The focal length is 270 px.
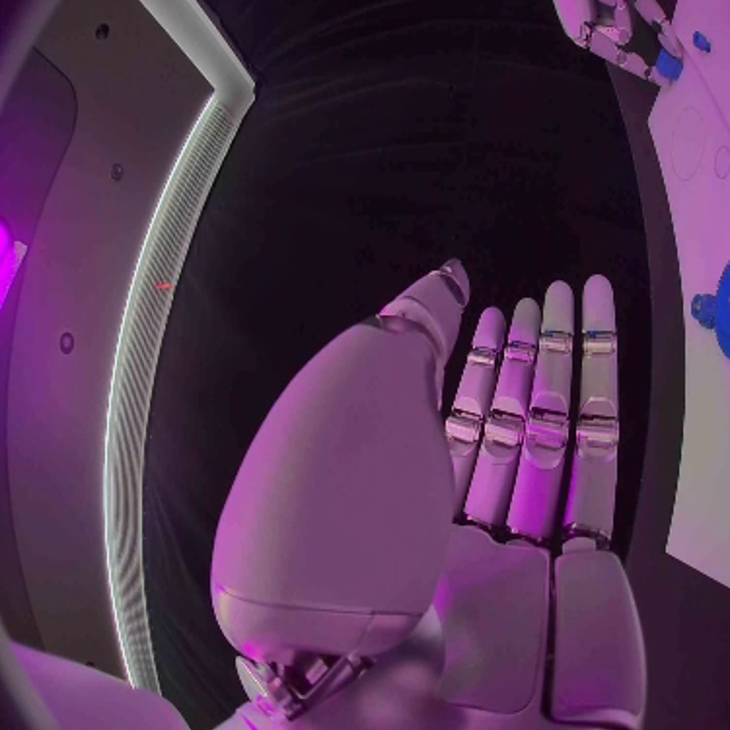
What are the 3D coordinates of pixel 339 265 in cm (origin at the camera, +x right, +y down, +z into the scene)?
(-6.1, -18.2, 60.3)

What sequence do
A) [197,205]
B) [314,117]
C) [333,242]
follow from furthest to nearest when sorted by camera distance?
1. [197,205]
2. [314,117]
3. [333,242]

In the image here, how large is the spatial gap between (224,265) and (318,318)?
493 millimetres

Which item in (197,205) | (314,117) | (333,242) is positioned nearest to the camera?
(333,242)

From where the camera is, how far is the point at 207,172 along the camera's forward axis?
103.6 centimetres

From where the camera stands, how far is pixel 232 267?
82.4cm

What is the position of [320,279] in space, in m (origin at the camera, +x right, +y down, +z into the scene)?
(-0.108, -0.161, 0.624)

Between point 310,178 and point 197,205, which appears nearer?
point 310,178

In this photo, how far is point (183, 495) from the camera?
0.827 meters

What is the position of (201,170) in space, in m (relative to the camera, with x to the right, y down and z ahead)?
(-0.787, -0.712, 1.016)

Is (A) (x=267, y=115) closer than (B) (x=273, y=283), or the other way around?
(B) (x=273, y=283)

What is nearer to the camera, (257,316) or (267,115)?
(257,316)

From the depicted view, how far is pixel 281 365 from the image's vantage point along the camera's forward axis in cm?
64.7

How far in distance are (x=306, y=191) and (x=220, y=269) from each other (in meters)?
0.389

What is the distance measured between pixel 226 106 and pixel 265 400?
4.068 feet

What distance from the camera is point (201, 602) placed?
75.5 centimetres

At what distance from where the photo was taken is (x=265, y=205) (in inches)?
31.54

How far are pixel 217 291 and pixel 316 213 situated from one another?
0.432 m

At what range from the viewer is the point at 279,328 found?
0.667 meters

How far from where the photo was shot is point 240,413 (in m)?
0.704

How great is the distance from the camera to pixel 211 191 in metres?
1.049

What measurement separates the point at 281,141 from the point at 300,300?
60.4 centimetres

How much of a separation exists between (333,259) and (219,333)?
0.452 metres
